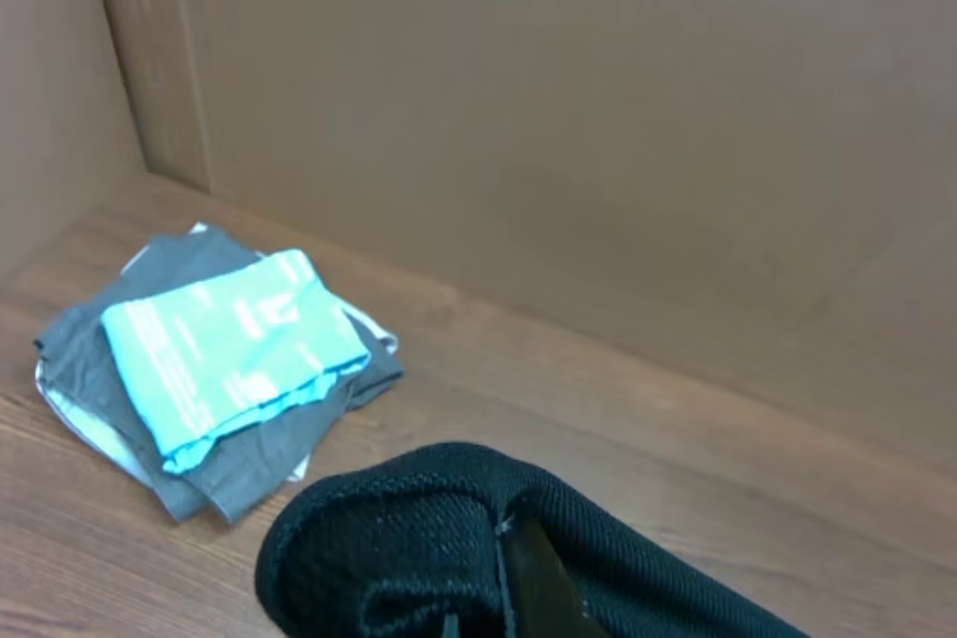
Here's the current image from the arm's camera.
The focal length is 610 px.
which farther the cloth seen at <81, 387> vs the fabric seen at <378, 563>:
cloth
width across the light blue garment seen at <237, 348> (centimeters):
22.7
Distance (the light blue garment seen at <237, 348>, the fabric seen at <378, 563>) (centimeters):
58.0
